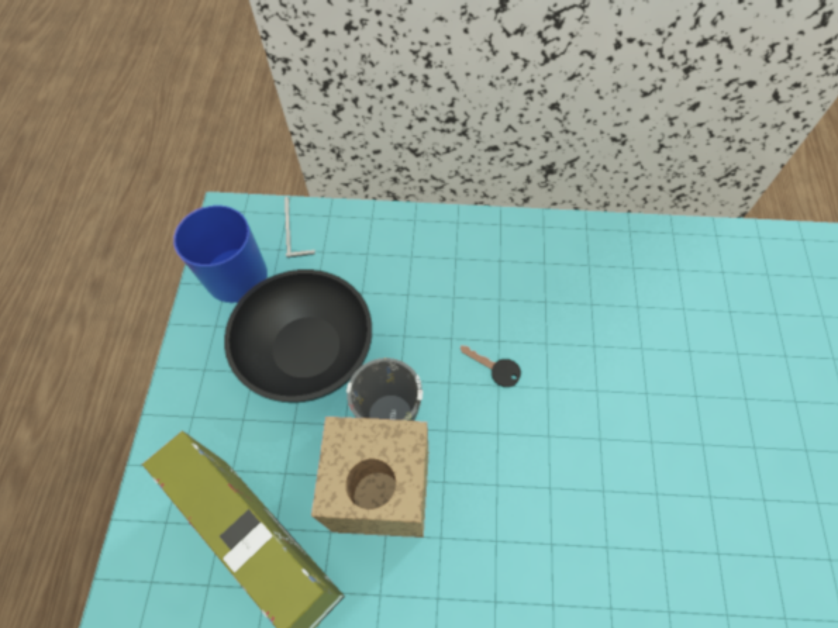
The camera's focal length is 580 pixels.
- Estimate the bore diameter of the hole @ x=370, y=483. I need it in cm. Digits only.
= 2.9
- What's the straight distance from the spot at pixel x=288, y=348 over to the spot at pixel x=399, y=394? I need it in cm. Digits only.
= 9.7
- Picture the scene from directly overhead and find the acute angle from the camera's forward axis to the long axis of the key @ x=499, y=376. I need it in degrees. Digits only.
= 45
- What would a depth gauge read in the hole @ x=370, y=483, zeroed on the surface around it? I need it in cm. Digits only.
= 3.9
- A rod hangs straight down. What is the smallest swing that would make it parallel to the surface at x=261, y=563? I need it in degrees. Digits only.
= 90
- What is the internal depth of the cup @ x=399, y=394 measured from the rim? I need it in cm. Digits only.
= 4.9
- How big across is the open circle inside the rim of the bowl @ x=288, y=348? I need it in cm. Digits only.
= 10.1
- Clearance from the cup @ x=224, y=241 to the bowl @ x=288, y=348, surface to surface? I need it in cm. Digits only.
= 1.1
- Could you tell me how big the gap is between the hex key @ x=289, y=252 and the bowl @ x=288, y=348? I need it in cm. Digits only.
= 3.7
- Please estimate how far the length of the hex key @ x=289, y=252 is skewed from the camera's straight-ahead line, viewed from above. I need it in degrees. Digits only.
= 4
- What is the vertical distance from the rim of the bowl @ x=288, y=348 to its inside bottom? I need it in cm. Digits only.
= 2.7
